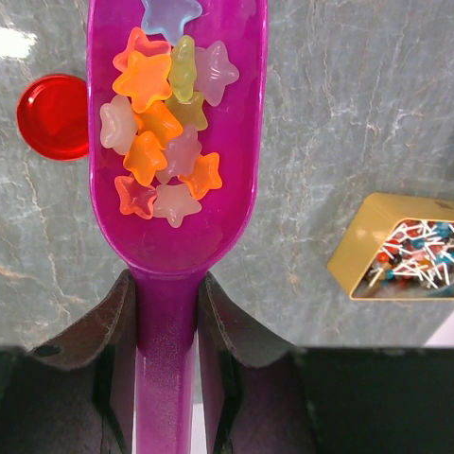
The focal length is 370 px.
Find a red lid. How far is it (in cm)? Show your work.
Location: (53, 116)
Edge pixels: (50, 75), (53, 159)
Size in the image = √((53 − 50)² + (159 − 75)²) = 84 px
Real size ≈ 6.1 cm
Depth = focal length × real size ÷ size in the image = 370 × 6.1 ÷ 84 = 26.9 cm
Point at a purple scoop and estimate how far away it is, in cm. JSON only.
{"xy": [248, 142], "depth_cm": 11.8}
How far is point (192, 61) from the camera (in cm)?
11.0
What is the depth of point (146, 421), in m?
0.138
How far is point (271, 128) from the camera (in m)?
0.328
